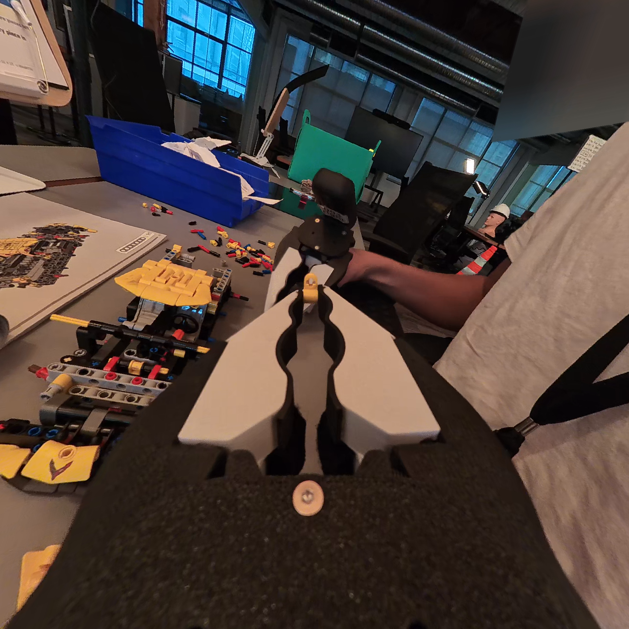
Let me know the depth of the half-built lego vehicle at [146, 333]. In millimetres, please.
Answer:
197 mm.
Let me know the depth of the surface at [77, 198]. In millimetres, please.
Answer:
420 mm.
Let me know the depth of the small yellow connector at [310, 288]. In millimetres, please.
Answer:
140 mm.
Let me know the depth of the instruction booklet at [68, 252]. In millimetres, please.
Answer:
304 mm.
